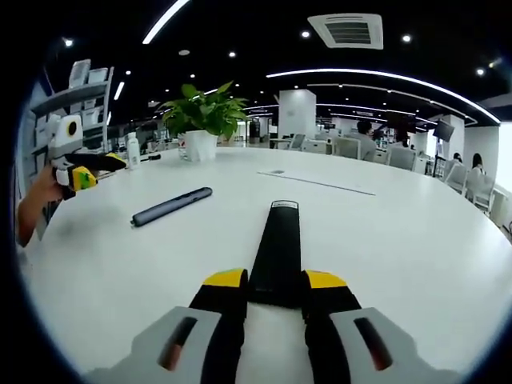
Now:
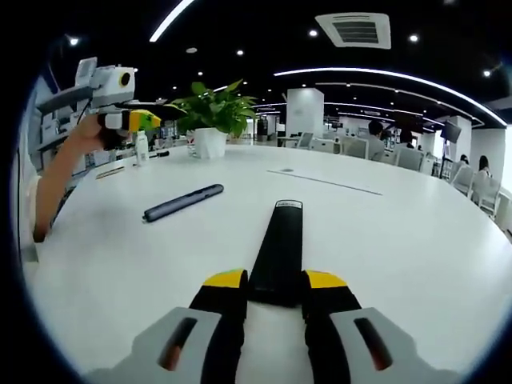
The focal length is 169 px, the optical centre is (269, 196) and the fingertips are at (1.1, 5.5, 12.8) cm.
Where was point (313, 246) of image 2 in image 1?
[309, 246]
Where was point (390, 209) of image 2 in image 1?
[384, 209]
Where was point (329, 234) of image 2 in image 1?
[323, 235]
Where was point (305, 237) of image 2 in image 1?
[302, 237]
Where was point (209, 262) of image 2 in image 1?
[202, 263]
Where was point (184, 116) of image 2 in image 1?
[175, 119]
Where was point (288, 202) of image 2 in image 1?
[284, 203]
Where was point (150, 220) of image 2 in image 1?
[138, 224]
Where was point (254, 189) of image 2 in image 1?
[245, 191]
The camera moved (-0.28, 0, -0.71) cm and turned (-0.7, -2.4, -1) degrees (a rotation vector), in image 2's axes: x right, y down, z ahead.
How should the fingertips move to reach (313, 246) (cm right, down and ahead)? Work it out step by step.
Match in image 1: (309, 246)
Lens distortion: small
With the camera's turn undone = (309, 246) rotated by (0.7, 2.4, 1) degrees = (316, 245)
Shift in x = 316 - 313 = 3 px, too small to triangulate
Estimated depth ≈ 16.1 cm
Right of the camera ≈ 4.4 cm
Down from the camera ≈ 5.0 cm
Offset = (right, down, depth) - fingertips = (4.4, 5.0, 16.1) - (1.1, 5.5, 12.8) = (3.3, -0.5, 3.3) cm
If I closed now, would that point be between the fingertips? no
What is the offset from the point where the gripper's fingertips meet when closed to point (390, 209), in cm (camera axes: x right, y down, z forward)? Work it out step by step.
Match in image 1: (384, 209)
Lens distortion: too large to triangulate
Estimated depth ≈ 23.8 cm
Right of the camera ≈ 20.8 cm
Down from the camera ≈ 2.3 cm
Offset = (right, down, depth) - fingertips = (20.8, 2.3, 23.8) - (1.1, 5.5, 12.8) = (19.7, -3.2, 11.0) cm
If I closed now, would that point be between the fingertips? no
